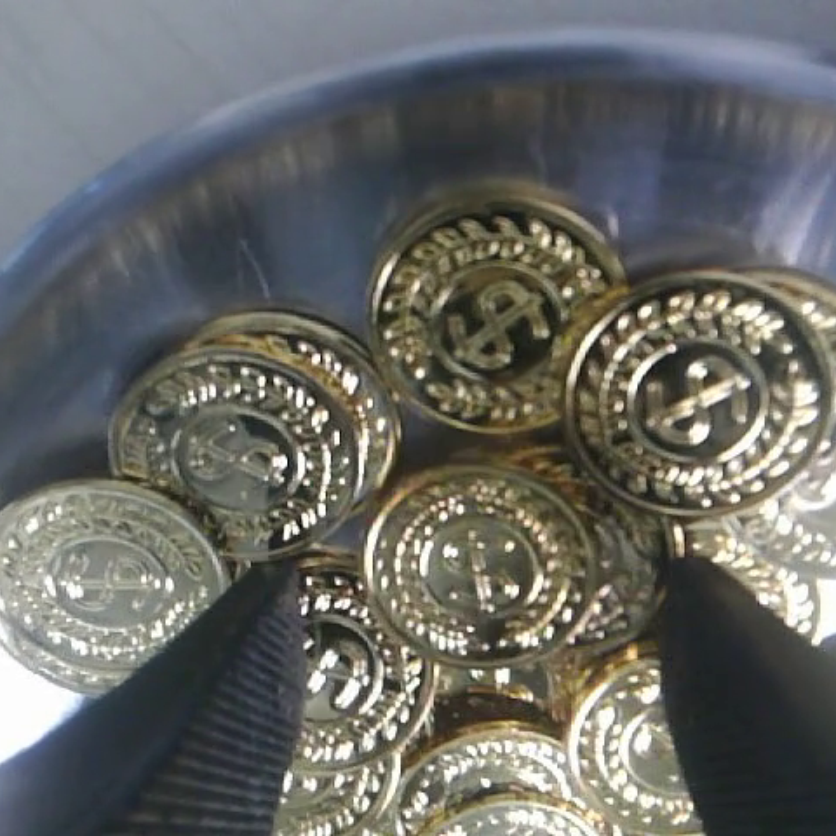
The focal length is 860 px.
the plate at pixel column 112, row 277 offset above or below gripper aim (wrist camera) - up: 4.8 centimeters
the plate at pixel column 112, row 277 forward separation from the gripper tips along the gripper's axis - 0.7 centimeters
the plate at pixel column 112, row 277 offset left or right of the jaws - left: 4.7 centimeters
